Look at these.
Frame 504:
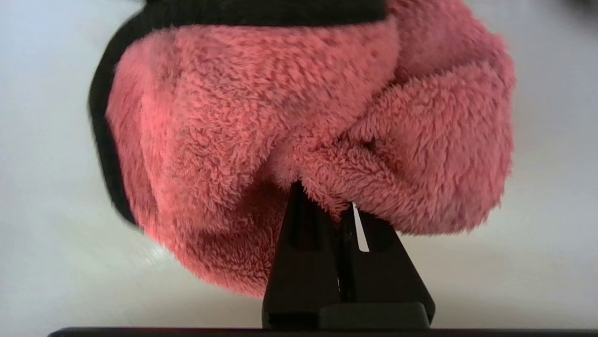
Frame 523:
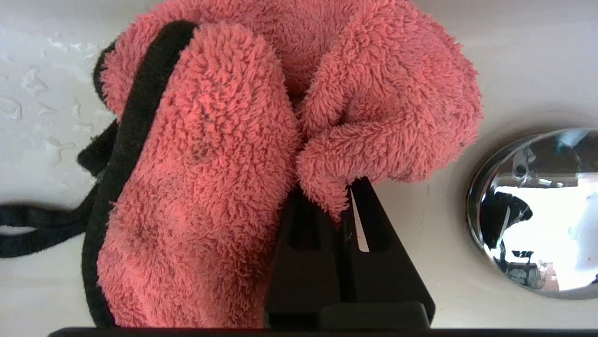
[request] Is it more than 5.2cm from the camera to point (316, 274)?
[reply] yes
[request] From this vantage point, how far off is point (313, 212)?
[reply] 9.9cm
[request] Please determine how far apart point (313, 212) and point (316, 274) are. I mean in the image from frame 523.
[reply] 2.7cm
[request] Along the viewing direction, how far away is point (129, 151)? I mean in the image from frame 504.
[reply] 11.7cm
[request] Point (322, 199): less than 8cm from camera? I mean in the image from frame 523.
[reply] no
